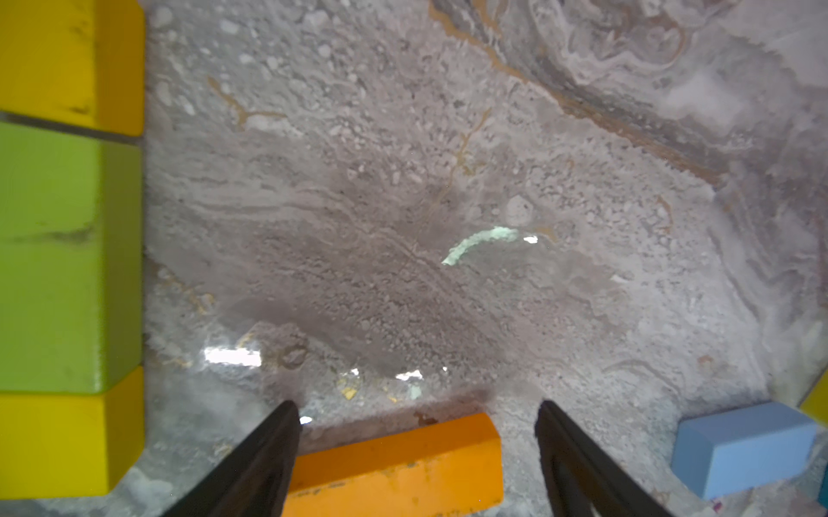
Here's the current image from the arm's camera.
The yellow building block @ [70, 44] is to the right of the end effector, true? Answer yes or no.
No
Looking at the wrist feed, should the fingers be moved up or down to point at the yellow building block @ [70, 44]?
Camera frame says up.
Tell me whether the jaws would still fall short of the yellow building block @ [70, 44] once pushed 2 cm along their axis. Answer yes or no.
No
